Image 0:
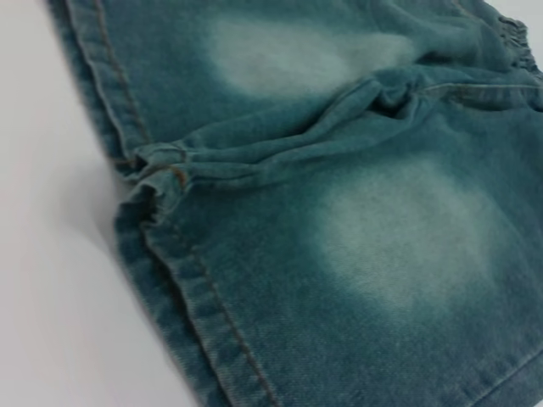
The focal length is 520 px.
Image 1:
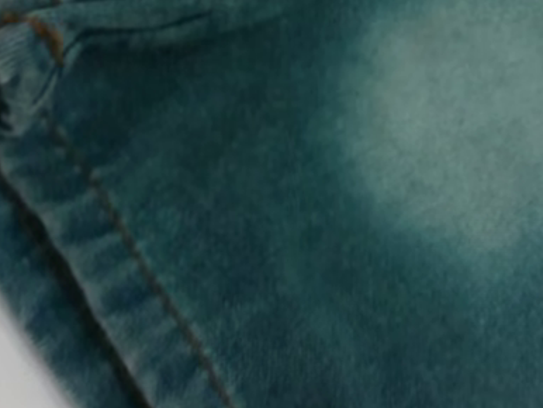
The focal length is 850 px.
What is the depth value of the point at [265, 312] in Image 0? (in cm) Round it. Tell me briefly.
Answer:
I'd say 23 centimeters.
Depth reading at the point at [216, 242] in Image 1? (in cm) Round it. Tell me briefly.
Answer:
It's roughly 21 centimeters from the lens.
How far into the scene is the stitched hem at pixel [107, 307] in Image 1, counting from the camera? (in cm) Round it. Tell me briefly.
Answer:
It's about 19 centimeters away.
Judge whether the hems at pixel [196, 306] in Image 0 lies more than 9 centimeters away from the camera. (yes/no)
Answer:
Yes.
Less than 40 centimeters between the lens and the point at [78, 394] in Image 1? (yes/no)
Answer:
Yes.
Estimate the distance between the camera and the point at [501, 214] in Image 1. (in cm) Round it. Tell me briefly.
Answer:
I'd estimate 26 centimeters.
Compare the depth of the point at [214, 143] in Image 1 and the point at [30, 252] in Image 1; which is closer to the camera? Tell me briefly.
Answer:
The closer one is the point at [30, 252] in Image 1.
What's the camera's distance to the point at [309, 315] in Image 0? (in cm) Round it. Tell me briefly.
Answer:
Approximately 25 centimeters.
